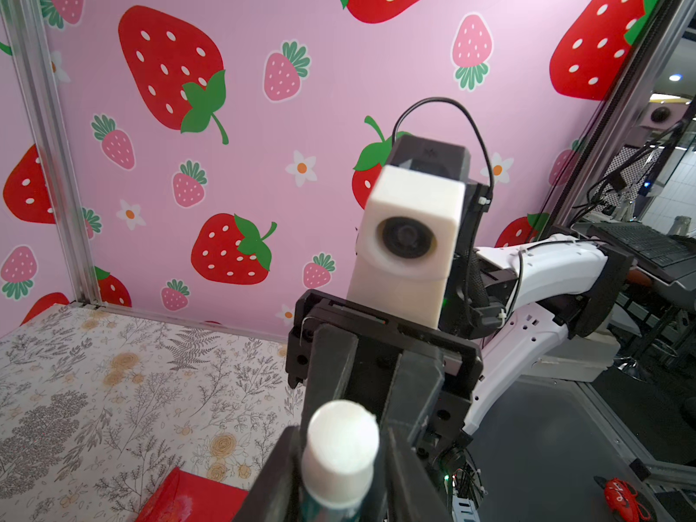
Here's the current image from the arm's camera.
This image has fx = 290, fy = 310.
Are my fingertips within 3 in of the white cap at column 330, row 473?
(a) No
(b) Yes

b

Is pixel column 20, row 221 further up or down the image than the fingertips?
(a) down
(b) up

b

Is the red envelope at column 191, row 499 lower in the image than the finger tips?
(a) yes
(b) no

a

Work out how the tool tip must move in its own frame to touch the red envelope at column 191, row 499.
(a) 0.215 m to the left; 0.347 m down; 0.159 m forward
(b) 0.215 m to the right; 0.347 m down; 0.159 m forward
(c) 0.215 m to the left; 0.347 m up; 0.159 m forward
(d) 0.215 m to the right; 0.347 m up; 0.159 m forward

a

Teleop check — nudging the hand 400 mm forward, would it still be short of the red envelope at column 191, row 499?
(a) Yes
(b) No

b

